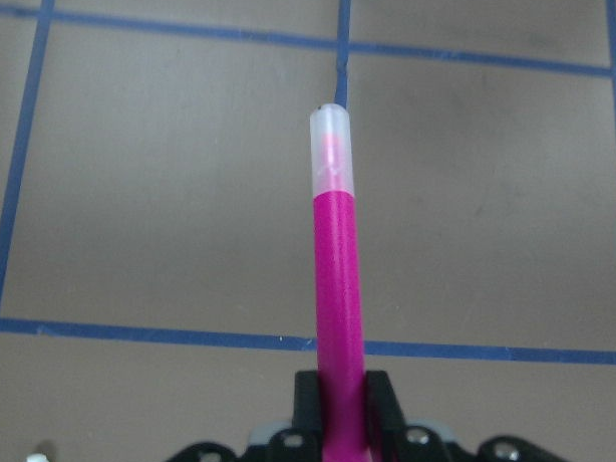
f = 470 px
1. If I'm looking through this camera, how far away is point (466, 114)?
38.3 centimetres.
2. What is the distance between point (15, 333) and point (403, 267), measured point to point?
28.4 centimetres.
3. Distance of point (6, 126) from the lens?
35.3 centimetres.
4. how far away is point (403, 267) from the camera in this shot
35.6 centimetres.
